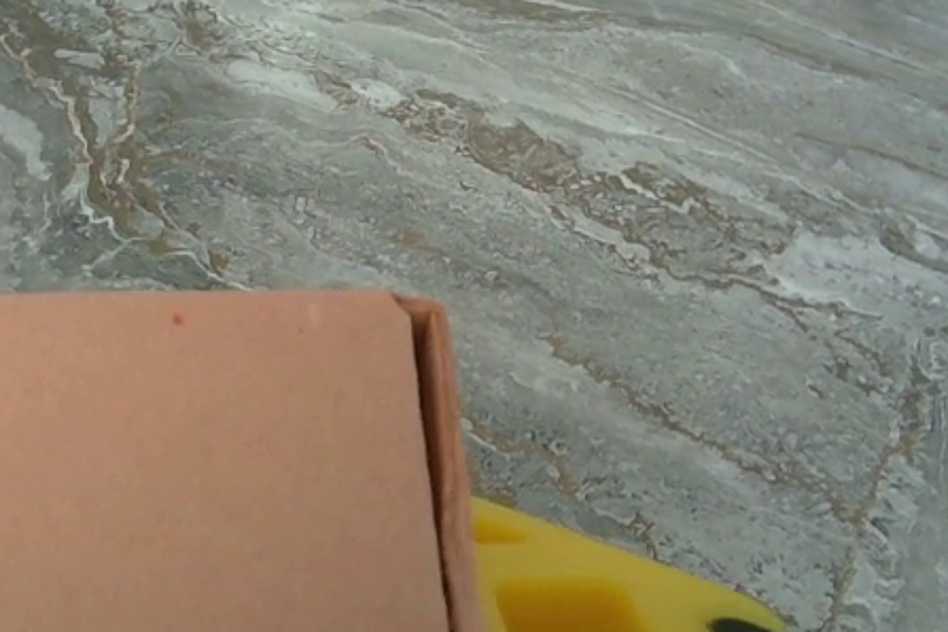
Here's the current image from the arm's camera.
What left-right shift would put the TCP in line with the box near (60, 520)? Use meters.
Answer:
0.021 left
